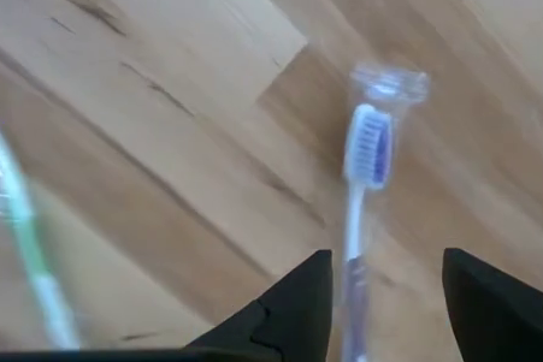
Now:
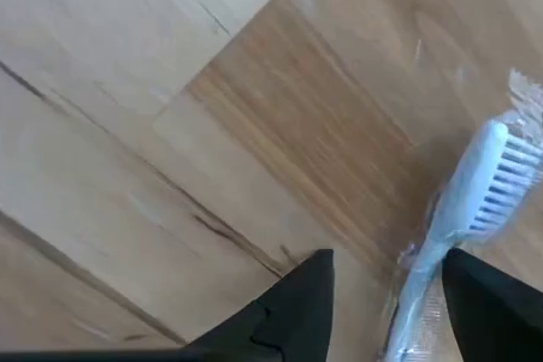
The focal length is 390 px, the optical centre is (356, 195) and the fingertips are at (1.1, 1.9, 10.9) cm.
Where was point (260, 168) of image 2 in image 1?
[299, 147]
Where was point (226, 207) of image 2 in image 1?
[280, 170]
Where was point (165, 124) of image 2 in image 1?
[248, 122]
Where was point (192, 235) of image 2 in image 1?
[257, 188]
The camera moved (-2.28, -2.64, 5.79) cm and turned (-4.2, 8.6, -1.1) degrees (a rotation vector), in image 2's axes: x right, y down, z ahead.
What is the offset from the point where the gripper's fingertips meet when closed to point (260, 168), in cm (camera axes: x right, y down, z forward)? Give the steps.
Same point in image 1: (299, 147)
Lens distortion: small
Corrected for the turn = (299, 147) rotated by (4.2, -8.6, 1.1) degrees = (238, 114)
Disparity in y = 114 - 168 = -54 px
Pixels from centre = 114 - 195 = -81 px
Depth = (focal length * move down - pixels from centre * move ahead) / disparity = (390 * (-2.64) - (-81) * 5.79) / (-54) = (-1029.6 - (-468.99)) / (-54) = -560.61 / (-54) = 10.4 cm
Right of the camera = (x - centre x) * depth / focal length = (260 - 356) * 10.4 / 390 = -2.6 cm
Down from the camera = (y - centre y) * depth / focal length = (168 - 195) * 10.4 / 390 = -0.7 cm
Offset = (right, down, depth) - fingertips = (-2.6, -0.7, 10.4) - (1.1, 1.9, 10.9) = (-3.7, -2.6, -0.5) cm
Between the fingers? no
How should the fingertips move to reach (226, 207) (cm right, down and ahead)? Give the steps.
Same point in image 1: (280, 170)
Lens distortion: small
Corrected for the turn = (280, 170) rotated by (4.2, -8.6, 1.1) degrees = (217, 137)
Disparity in y = 137 - 207 = -70 px
Pixels from centre = 137 - 195 = -58 px
Depth = (focal length * move down - pixels from centre * move ahead) / disparity = (390 * (-2.64) - (-58) * 5.79) / (-70) = (-1029.6 - (-335.82)) / (-70) = -693.78 / (-70) = 9.9 cm
Right of the camera = (x - centre x) * depth / focal length = (226 - 356) * 9.9 / 390 = -3.3 cm
Down from the camera = (y - centre y) * depth / focal length = (207 - 195) * 9.9 / 390 = 0.3 cm
Offset = (right, down, depth) - fingertips = (-3.3, 0.3, 9.9) - (1.1, 1.9, 10.9) = (-4.4, -1.6, -1.0) cm
Between the fingers? maybe
